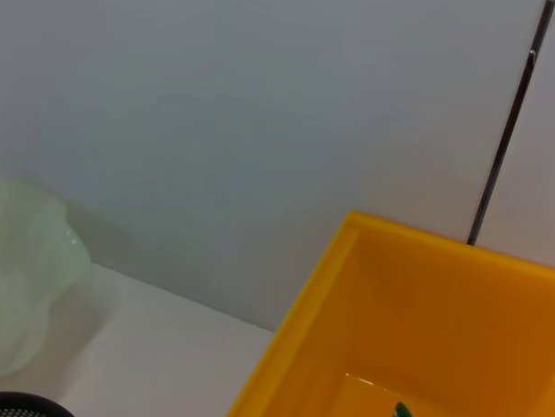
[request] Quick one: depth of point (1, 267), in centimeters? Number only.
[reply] 40.4
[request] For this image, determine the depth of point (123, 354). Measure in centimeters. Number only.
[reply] 36.3
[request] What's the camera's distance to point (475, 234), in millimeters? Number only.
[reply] 300
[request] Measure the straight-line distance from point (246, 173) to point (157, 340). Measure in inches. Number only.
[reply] 5.3
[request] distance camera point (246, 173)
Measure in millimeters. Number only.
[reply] 326
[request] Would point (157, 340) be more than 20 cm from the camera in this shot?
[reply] yes
